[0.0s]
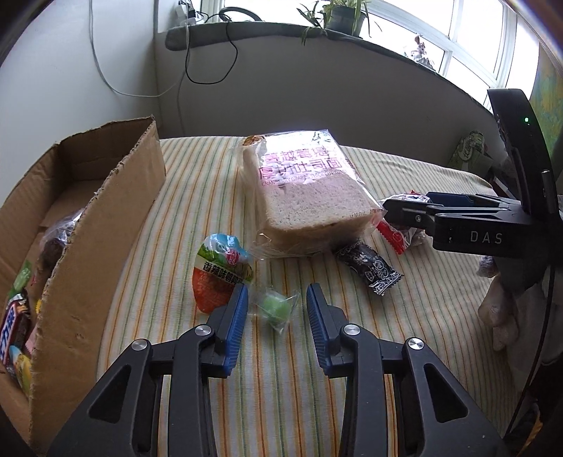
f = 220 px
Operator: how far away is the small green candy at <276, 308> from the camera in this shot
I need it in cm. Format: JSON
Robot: {"value_cm": 11.5}
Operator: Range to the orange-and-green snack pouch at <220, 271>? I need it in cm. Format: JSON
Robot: {"value_cm": 11.7}
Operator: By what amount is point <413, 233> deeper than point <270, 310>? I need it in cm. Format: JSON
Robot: {"value_cm": 3.9}
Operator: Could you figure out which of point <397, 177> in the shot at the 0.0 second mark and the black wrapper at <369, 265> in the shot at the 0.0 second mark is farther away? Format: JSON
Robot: {"value": "point <397, 177> in the shot at the 0.0 second mark"}
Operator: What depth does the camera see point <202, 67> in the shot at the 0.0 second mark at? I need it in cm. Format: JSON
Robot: {"value_cm": 43.6}
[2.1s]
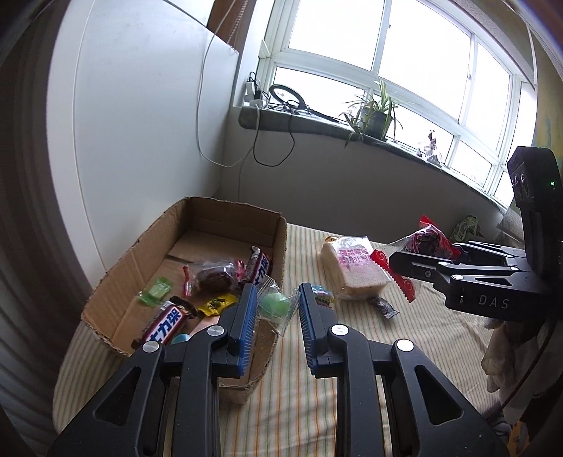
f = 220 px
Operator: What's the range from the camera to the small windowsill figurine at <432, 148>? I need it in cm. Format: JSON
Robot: {"value_cm": 79.6}
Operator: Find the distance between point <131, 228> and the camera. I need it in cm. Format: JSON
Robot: {"value_cm": 28.6}
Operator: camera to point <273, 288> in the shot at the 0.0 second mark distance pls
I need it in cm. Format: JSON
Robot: {"value_cm": 13.3}
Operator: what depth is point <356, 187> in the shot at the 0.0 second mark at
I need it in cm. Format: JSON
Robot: {"value_cm": 14.6}
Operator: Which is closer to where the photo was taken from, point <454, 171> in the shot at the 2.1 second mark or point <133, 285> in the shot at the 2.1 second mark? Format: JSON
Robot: {"value": "point <133, 285> in the shot at the 2.1 second mark"}
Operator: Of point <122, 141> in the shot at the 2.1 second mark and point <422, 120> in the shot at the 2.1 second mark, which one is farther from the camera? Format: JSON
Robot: {"value": "point <422, 120> in the shot at the 2.1 second mark"}
